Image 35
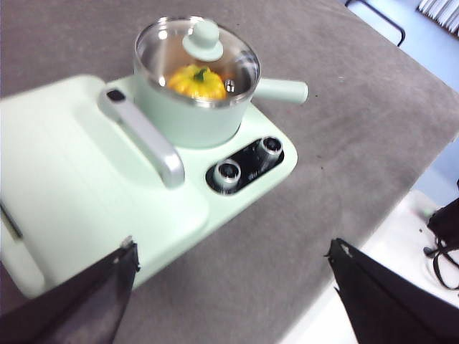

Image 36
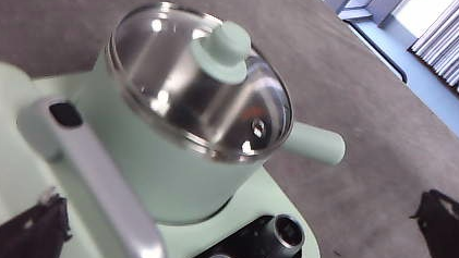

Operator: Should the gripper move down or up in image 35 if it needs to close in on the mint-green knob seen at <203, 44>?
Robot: up
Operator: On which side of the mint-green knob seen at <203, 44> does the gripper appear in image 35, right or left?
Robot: right
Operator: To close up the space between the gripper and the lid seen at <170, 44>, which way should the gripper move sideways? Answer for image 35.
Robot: left
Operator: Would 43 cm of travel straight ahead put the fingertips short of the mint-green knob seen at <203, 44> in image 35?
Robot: No.
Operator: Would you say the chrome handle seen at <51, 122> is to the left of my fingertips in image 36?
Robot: Yes.
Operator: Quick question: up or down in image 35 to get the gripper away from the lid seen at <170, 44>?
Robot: down
